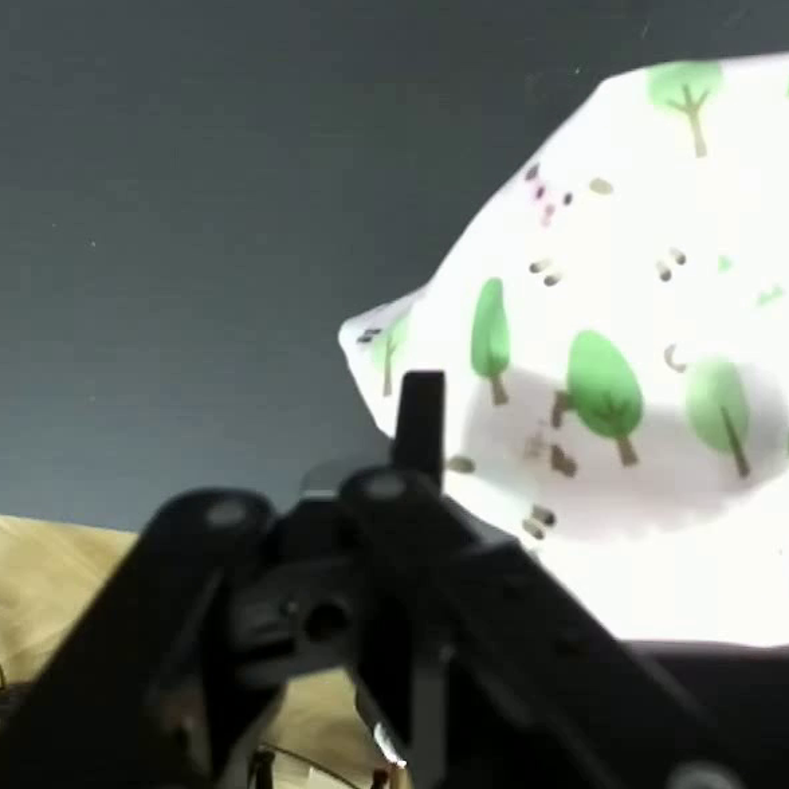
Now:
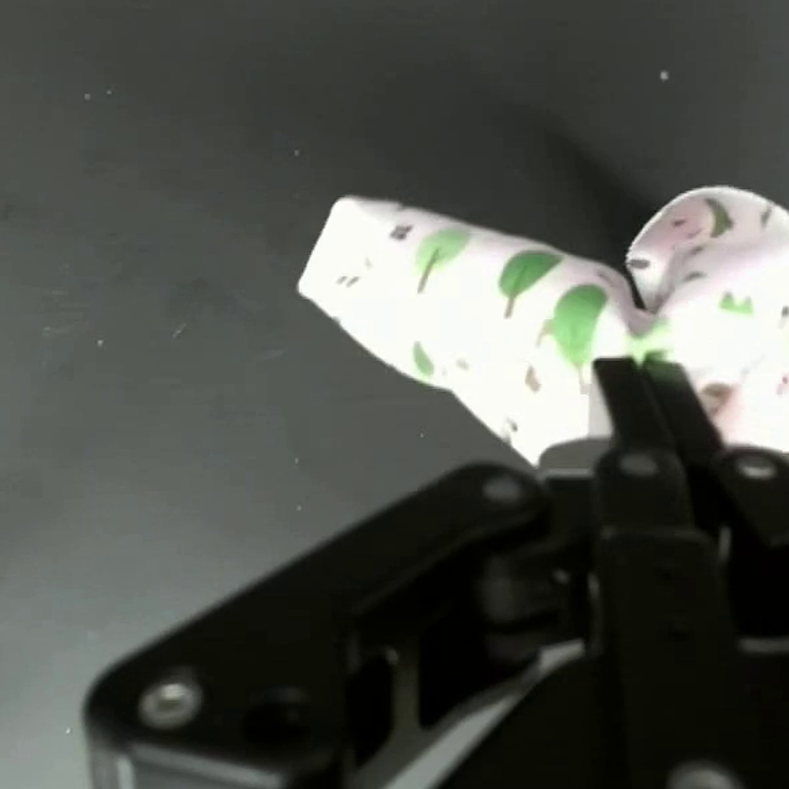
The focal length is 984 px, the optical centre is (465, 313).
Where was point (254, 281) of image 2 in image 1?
out of view
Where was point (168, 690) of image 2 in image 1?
on the gripper
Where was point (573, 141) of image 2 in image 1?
out of view
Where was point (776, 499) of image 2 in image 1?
on the gripper
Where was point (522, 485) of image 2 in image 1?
on the gripper
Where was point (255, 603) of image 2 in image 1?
on the gripper
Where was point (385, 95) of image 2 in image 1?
out of view
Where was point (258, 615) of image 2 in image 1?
on the gripper
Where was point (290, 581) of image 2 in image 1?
on the gripper
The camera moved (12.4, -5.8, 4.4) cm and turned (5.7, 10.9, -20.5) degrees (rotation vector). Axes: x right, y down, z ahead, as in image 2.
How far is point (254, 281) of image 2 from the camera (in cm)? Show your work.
In image 1: out of view, so can't triangulate
Depth ≈ 33.4 cm
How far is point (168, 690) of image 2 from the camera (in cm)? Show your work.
In image 1: it moves with the camera, so can't triangulate
Depth ≈ 8.6 cm
